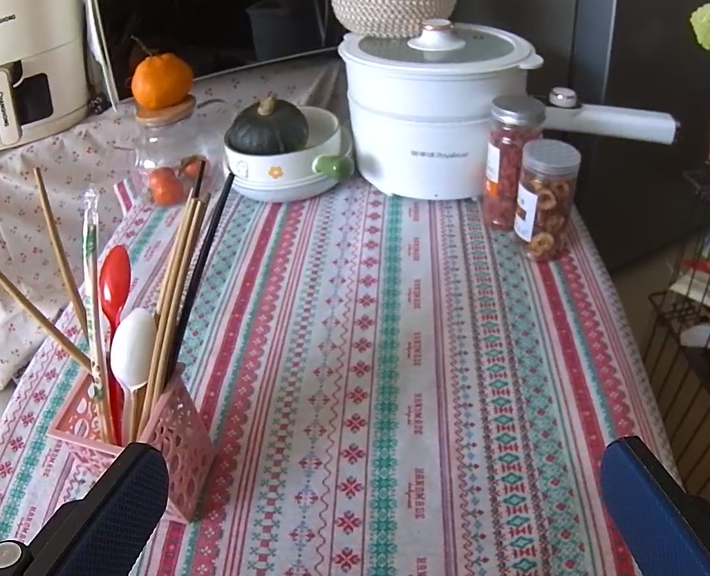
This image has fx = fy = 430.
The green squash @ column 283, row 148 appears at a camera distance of 24.0 in.
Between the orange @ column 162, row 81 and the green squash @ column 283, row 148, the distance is 7.3 in.
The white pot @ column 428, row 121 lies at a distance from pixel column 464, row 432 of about 13.3 in.
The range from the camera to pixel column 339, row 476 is 14.1 in.
